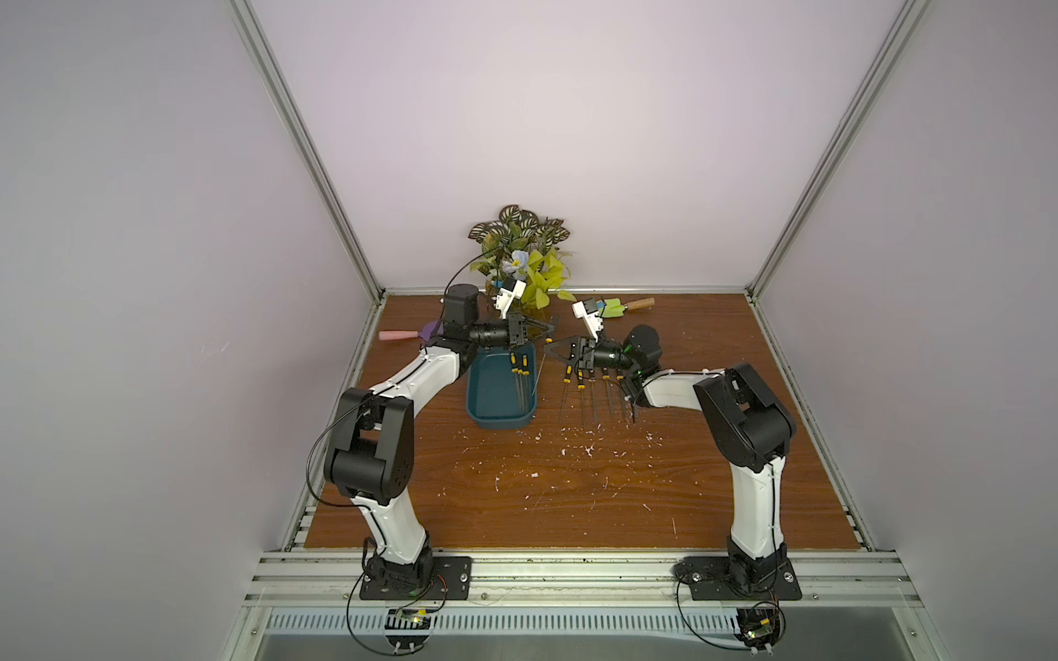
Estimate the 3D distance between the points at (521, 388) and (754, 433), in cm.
58.1
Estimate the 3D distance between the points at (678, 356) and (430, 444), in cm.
69.0
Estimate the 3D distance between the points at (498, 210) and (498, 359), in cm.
39.0
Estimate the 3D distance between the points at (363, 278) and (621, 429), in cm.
85.7
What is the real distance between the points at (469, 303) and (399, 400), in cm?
26.8
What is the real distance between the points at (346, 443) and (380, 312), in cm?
79.9
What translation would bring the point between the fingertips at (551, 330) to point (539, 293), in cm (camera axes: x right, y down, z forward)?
-2.7, -8.4, 8.0
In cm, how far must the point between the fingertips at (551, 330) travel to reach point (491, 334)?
13.0
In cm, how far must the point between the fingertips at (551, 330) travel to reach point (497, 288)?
14.2
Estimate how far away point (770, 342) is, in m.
1.175
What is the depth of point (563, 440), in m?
0.934
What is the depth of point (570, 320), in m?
1.168
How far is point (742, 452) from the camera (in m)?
0.539
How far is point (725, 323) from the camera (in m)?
1.167
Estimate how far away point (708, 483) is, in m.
0.868
